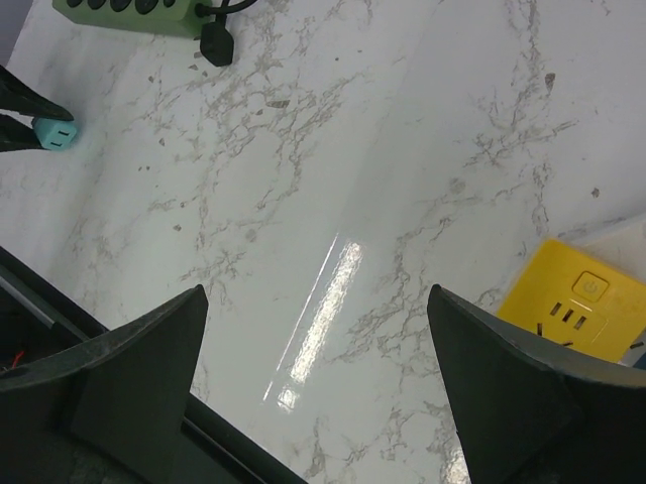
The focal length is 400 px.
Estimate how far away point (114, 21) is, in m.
0.471
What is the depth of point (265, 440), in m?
0.354
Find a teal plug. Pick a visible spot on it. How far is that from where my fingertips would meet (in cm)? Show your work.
Where the fingertips would meet: pixel (316, 298), depth ≈ 14.9 cm
Teal plug: pixel (55, 133), depth ≈ 47.5 cm
Ahead = object depth - fingertip depth = 47.5 - 14.9 = 32.6 cm
Right of the fingertips ≈ -32.2 cm
Down from the fingertips ≈ -15.4 cm
Straight-line distance = √(ahead² + right² + down²) = √(32.6² + (-32.2)² + (-15.4)²) = 48.3 cm
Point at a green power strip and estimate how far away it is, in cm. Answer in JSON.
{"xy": [167, 17], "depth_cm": 41.6}
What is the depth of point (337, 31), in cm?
37.9
